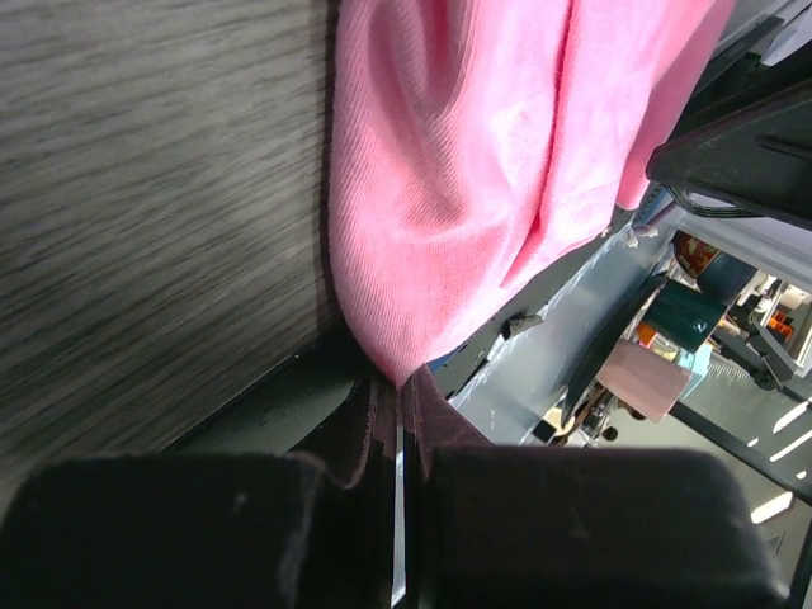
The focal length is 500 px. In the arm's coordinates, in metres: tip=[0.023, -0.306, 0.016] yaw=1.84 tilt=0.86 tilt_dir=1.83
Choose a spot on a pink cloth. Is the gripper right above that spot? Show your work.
Pink cloth: pixel (497, 121)
Spot straight below the gripper: (383, 358)
Offset right in the picture ≈ 0.031 m
Offset up in the picture ≈ 0.068 m
Picture right, in the arm's axes = (cos(yaw), sin(yaw)) = (cos(1.84), sin(1.84)) = (-0.266, 0.964)
Picture up, in the arm's axes = (-sin(yaw), cos(yaw)) = (-0.964, -0.266)
Move = offset right × picture right + offset up × picture up = 0.031 × (-0.266, 0.964) + 0.068 × (-0.964, -0.266) = (-0.074, 0.012) m
New position = tip + move = (0.023, -0.306) + (-0.074, 0.012) = (-0.051, -0.294) m
Distance to move = √((-0.074)² + 0.012²) = 0.075 m
Lined up (within 0.02 m)? 0.075 ≥ 0.02, so no
